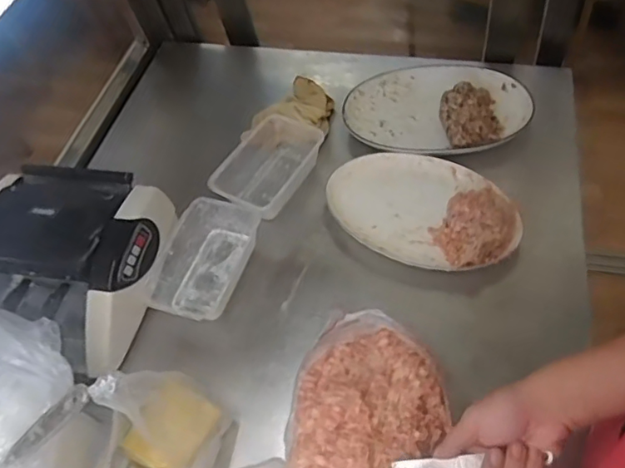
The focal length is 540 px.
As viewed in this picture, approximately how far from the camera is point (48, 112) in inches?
87.27

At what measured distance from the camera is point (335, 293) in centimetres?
75.6

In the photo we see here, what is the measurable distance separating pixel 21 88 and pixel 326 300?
1.847m

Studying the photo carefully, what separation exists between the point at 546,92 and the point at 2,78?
6.386 feet

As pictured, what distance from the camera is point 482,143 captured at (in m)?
0.800

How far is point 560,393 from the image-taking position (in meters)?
0.461

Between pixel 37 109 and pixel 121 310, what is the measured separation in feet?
5.831

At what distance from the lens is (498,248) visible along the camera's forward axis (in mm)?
713

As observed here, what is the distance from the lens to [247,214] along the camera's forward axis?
78.6cm

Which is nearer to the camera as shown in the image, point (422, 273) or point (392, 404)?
point (392, 404)

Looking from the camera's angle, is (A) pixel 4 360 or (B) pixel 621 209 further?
(B) pixel 621 209

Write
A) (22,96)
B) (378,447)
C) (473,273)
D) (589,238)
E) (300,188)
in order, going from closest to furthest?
1. (378,447)
2. (473,273)
3. (300,188)
4. (589,238)
5. (22,96)

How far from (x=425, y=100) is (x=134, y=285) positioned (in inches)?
20.98

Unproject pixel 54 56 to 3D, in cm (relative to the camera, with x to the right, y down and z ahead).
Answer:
(-95.8, -68.4, 214.0)

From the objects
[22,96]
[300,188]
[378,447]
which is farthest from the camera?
[22,96]

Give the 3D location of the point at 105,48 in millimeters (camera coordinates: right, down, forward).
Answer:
(-828, -764, 2266)

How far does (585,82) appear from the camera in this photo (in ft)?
5.673

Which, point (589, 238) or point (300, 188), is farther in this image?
point (589, 238)

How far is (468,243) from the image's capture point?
704mm

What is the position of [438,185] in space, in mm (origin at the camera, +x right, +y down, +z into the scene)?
(192, -74, 791)

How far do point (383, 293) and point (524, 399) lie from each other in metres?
0.294

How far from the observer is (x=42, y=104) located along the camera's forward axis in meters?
2.194

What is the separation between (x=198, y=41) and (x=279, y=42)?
5.263ft
